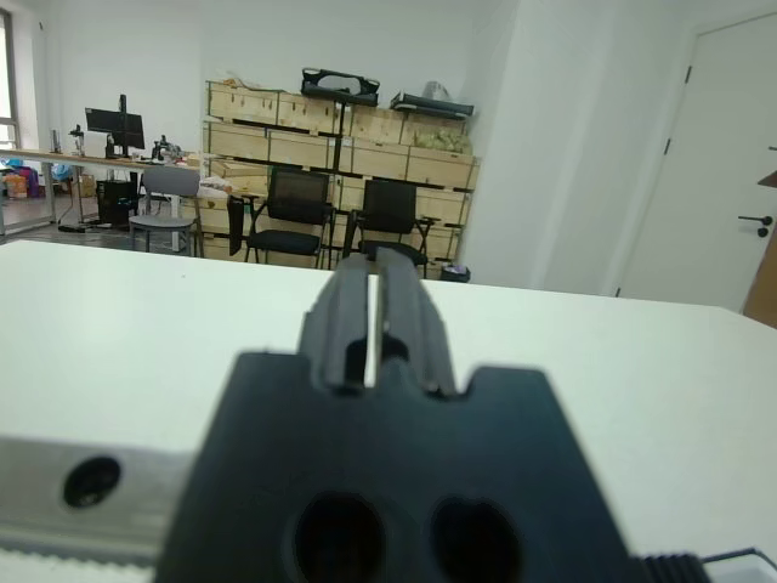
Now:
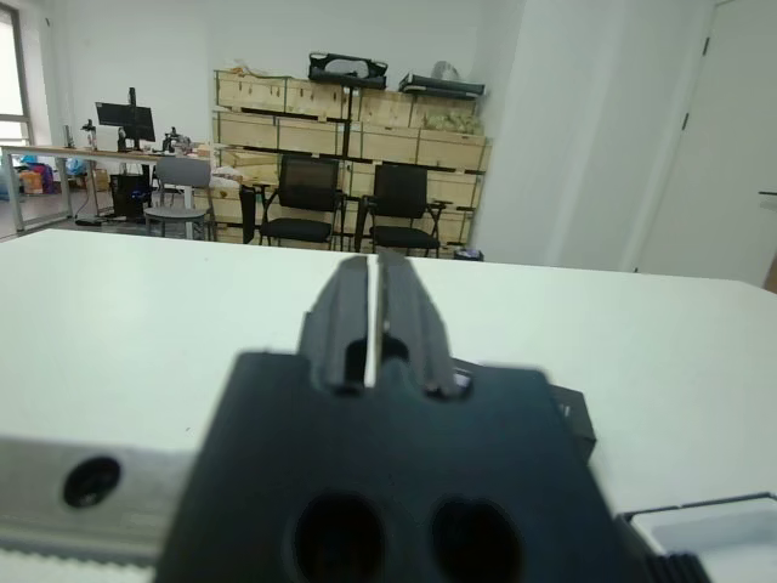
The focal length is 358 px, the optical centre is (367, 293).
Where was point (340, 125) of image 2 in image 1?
[331, 140]
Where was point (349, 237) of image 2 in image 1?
[337, 250]
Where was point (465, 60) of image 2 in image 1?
[455, 80]
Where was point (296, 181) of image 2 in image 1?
[286, 193]
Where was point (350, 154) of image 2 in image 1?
[340, 169]
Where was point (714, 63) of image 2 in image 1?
[696, 92]
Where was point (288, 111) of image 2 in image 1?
[280, 124]
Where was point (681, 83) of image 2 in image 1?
[663, 110]
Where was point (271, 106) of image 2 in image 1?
[263, 118]
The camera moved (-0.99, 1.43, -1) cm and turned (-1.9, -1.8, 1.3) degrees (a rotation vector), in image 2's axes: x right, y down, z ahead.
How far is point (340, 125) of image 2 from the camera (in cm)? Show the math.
Match in image 1: (331, 140)
Lens distortion: small
Corrected for the turn = (331, 140) rotated by (1.9, 1.8, -1.3) degrees = (338, 127)
Shift in x = 338 - 340 = -2 px, too small to triangulate
Depth ≈ 286.5 cm
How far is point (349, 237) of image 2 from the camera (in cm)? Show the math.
Match in image 1: (337, 250)
Lens distortion: small
Corrected for the turn = (337, 250) rotated by (1.9, 1.8, -1.3) degrees = (347, 239)
Shift in x = 347 - 349 = -2 px, too small to triangulate
Depth ≈ 281.4 cm
